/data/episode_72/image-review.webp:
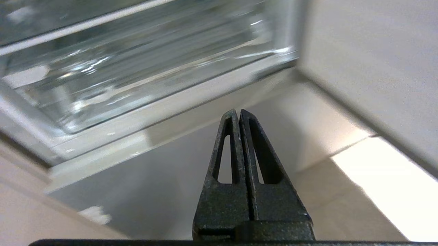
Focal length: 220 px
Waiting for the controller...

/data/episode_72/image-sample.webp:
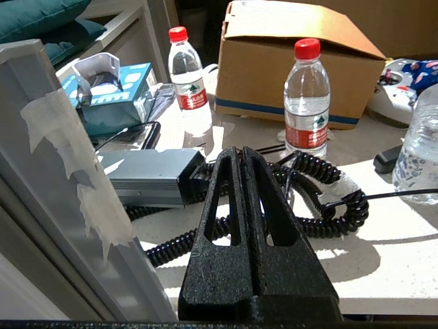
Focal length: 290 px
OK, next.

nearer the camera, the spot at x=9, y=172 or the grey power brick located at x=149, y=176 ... The spot at x=9, y=172.
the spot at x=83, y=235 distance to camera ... 21 centimeters.
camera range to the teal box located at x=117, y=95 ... 65 centimeters.
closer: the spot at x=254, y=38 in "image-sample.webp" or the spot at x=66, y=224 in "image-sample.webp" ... The spot at x=66, y=224 in "image-sample.webp".
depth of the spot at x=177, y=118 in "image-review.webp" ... 47 centimeters.
